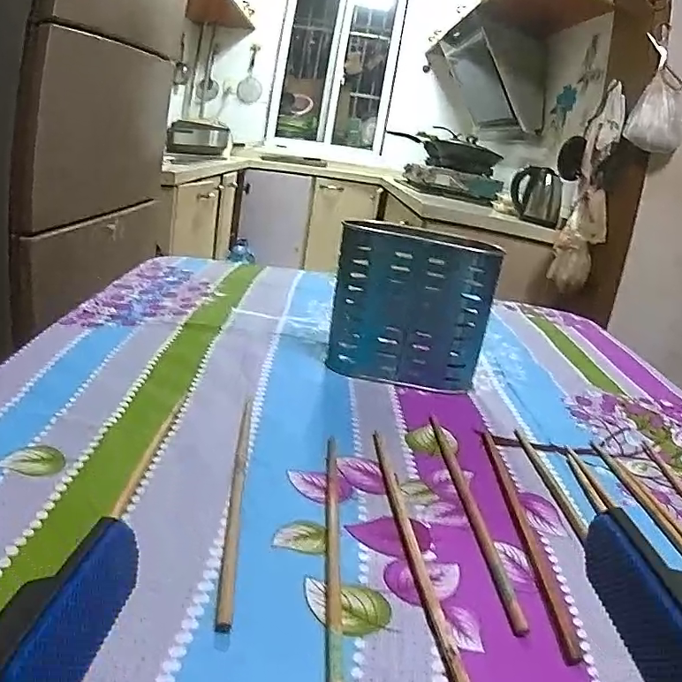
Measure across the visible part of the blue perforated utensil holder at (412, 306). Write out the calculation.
Actual size ≈ 14.6 cm
Edges: (334, 295), (489, 319)
Apparent size = √((489 - 334)² + (319 - 295)²) = 157 px
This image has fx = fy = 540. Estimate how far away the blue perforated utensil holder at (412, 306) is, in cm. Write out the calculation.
Depth = focal length · actual size / apparent size = 540 · 14.6 / 157 = 50.2 cm
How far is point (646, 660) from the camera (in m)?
0.079
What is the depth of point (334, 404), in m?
0.461
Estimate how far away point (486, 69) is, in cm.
222.3
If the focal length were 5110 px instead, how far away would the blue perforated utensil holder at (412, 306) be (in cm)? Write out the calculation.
Depth = focal length · actual size / apparent size = 5110 · 14.6 / 157 = 475.2 cm
